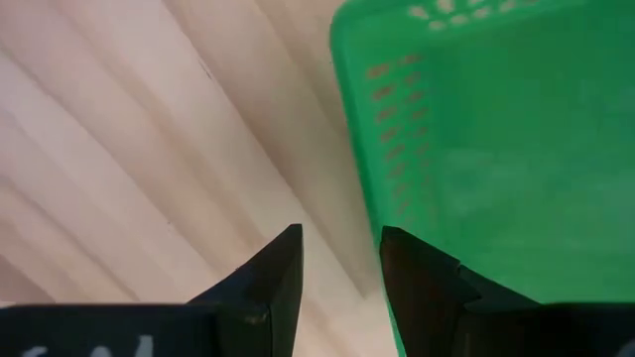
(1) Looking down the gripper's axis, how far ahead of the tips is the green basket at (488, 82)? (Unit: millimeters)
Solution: around 48 millimeters
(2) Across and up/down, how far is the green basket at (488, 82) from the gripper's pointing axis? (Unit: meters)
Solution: right 0.065 meters and up 0.047 meters
